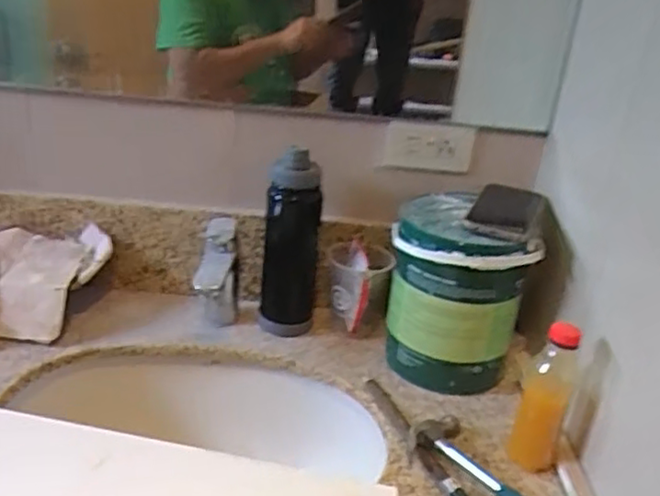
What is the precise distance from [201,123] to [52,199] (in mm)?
258

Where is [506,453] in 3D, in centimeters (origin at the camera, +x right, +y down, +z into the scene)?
(20.3, 23.7, 78.8)

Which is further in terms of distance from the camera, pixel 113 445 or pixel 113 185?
pixel 113 185

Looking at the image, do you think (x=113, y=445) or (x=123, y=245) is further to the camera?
(x=123, y=245)

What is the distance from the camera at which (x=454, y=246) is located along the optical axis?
80.9 centimetres

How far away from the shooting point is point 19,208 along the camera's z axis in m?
1.006

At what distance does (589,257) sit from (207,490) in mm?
508

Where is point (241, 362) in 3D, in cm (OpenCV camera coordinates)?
(-12.6, 16.2, 94.6)

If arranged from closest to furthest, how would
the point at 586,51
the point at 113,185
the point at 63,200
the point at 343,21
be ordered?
the point at 586,51 → the point at 63,200 → the point at 113,185 → the point at 343,21

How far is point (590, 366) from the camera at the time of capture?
768 mm

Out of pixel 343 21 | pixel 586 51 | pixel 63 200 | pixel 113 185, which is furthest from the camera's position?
pixel 343 21

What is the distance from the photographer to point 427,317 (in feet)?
2.820

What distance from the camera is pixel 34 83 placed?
95.2 centimetres

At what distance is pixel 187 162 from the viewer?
107.0cm

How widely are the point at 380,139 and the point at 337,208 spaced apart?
4.75 inches

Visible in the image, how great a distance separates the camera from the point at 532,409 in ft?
2.512

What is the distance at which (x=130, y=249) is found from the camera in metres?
1.020

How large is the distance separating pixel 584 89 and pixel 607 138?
0.354 feet

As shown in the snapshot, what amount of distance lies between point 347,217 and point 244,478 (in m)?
0.446

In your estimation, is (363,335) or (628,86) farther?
(363,335)

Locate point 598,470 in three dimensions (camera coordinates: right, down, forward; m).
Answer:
(0.286, 0.237, 0.733)

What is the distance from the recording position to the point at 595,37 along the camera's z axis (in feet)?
2.755

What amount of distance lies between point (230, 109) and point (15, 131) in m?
0.370
